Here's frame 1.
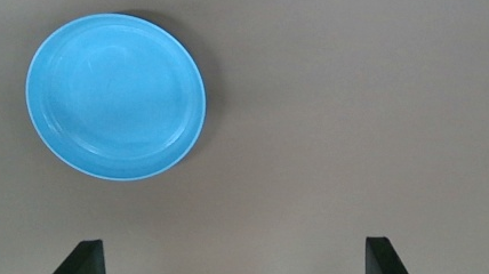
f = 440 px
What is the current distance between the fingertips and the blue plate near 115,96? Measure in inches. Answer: 15.2
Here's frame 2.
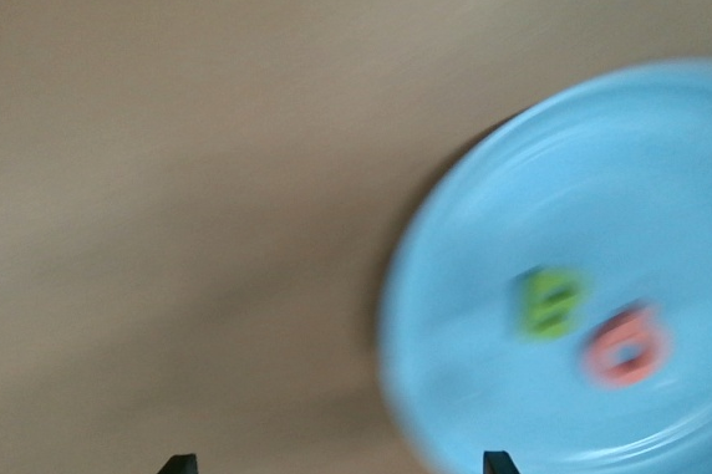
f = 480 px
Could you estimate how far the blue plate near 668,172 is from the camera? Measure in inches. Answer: 7.7
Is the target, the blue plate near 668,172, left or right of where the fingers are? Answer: right
